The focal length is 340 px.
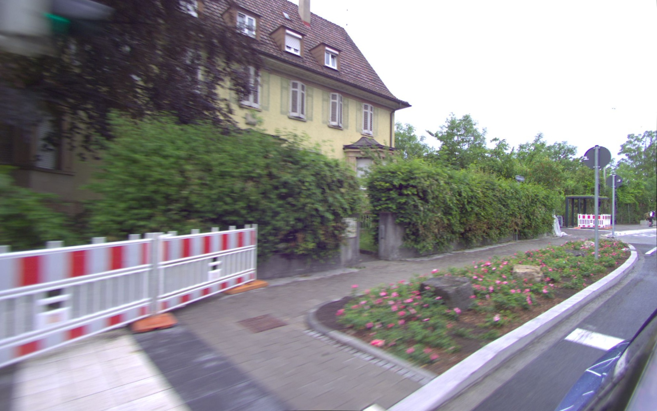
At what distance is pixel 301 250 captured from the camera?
278 inches

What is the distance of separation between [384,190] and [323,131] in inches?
312

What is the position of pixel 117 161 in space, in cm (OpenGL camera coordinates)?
(-277, 51, -456)

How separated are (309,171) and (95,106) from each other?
4193mm

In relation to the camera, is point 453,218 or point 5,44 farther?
point 453,218

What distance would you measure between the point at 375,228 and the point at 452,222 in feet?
8.24

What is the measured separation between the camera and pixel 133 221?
15.8 feet

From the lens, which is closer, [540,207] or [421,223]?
[421,223]

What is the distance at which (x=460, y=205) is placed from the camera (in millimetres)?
10802

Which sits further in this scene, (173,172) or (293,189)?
(293,189)

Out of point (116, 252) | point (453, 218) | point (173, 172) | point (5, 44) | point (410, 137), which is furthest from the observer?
point (410, 137)

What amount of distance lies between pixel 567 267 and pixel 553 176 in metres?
11.5

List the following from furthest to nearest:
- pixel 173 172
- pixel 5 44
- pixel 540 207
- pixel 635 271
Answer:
pixel 540 207 > pixel 635 271 > pixel 173 172 > pixel 5 44

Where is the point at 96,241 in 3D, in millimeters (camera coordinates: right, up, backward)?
(-2521, -424, -3759)

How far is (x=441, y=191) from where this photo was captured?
9.88 meters

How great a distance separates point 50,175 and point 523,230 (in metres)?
17.5

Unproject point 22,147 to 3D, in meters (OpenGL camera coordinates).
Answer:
(-7.53, 1.30, -8.47)

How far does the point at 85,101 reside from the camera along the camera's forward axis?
6.67 meters

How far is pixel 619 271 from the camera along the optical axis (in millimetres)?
7428

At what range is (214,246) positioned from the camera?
200 inches

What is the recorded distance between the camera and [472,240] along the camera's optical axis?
39.1 feet

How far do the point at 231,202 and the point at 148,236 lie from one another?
4.48ft

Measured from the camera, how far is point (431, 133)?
24.5 metres
